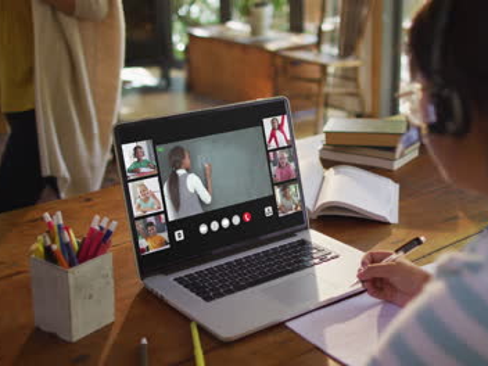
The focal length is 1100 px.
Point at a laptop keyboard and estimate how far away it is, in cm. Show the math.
Position in the image: (254, 269)
Opposite edges: (183, 286), (337, 254)
Apparent size = √((337 - 183)² + (286 - 254)²) = 157 px
Physical size ≈ 24.6 cm
Distance = focal length · physical size / apparent size = 1100 · 24.6 / 157 = 172.4 cm
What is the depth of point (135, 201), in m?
1.685
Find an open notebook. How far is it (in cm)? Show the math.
Position in the image: (348, 192)
Opposite edges: (302, 180), (397, 204)
Apparent size = √((397 - 302)² + (204 - 180)²) = 98 px
Physical size ≈ 17.8 cm
Distance = focal length · physical size / apparent size = 1100 · 17.8 / 98 = 199.8 cm
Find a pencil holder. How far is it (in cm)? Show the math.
Position in the image: (72, 297)
Opposite edges: (33, 304), (112, 289)
Apparent size = √((112 - 33)² + (304 - 289)²) = 80 px
Physical size ≈ 11.3 cm
Distance = focal length · physical size / apparent size = 1100 · 11.3 / 80 = 155.4 cm
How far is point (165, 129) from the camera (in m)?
1.721
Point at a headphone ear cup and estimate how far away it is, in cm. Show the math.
Position in the image: (448, 114)
Opposite edges: (444, 89), (452, 135)
Apparent size = √((452 - 444)² + (135 - 89)²) = 47 px
Physical size ≈ 5.4 cm
Distance = focal length · physical size / apparent size = 1100 · 5.4 / 47 = 126.4 cm
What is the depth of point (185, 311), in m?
1.610
